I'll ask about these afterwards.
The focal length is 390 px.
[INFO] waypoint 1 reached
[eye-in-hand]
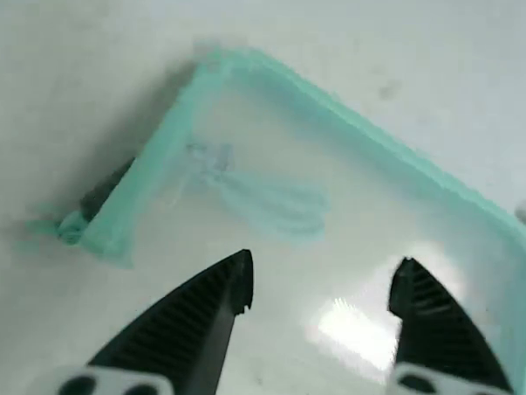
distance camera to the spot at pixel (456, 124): 252 millimetres
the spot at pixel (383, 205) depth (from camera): 226 millimetres
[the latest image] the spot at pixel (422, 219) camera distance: 232 millimetres
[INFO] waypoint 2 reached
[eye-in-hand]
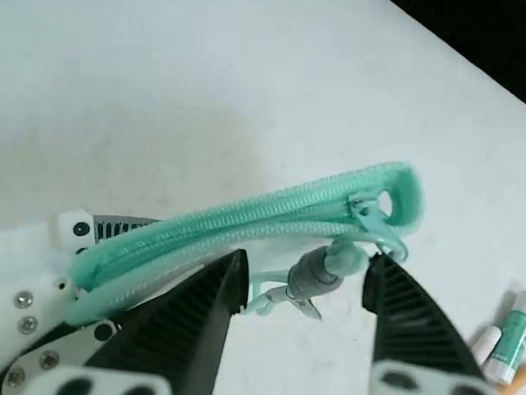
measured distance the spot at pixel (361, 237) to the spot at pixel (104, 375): 81 millimetres
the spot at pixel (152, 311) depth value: 101 millimetres
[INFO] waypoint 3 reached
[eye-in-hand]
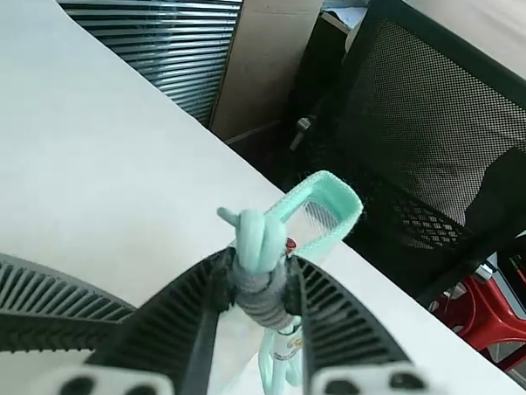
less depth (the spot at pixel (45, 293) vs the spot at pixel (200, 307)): the spot at pixel (200, 307)
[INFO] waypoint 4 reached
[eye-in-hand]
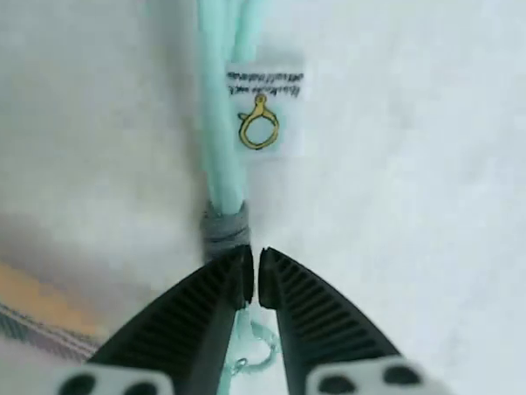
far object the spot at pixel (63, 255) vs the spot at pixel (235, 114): the spot at pixel (63, 255)
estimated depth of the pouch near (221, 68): 125 millimetres
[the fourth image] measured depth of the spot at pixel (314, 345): 90 millimetres
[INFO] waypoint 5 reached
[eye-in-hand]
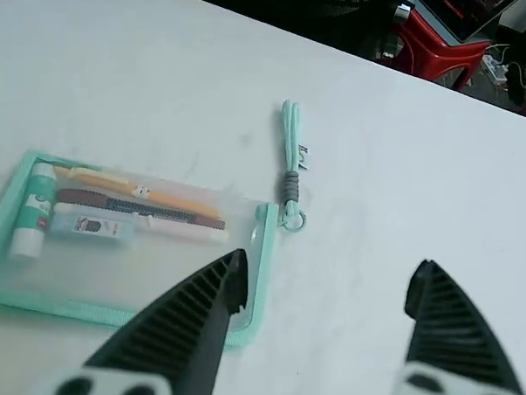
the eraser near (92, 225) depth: 330 millimetres
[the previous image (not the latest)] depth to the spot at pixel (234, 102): 132 millimetres
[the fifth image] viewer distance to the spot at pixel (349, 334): 335 millimetres
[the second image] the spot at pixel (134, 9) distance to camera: 376 millimetres
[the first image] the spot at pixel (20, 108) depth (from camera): 181 millimetres
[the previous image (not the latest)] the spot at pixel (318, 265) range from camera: 154 millimetres
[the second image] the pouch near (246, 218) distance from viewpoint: 130 millimetres
